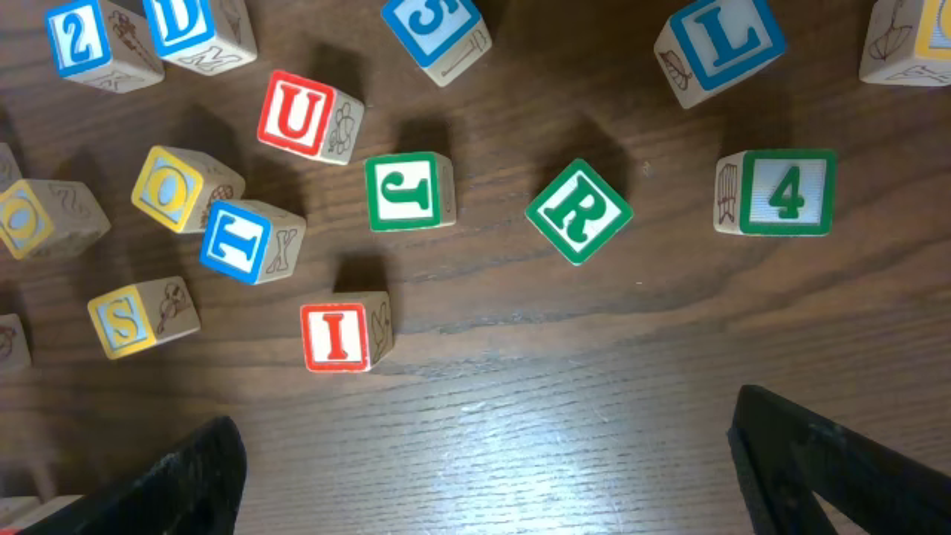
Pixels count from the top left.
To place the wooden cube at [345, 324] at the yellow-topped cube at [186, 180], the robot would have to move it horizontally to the left in the image.
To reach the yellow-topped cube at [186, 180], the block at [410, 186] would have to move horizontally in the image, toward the left.
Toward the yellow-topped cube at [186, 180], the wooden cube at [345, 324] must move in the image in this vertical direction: up.
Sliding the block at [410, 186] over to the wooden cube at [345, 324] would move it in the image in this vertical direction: down.
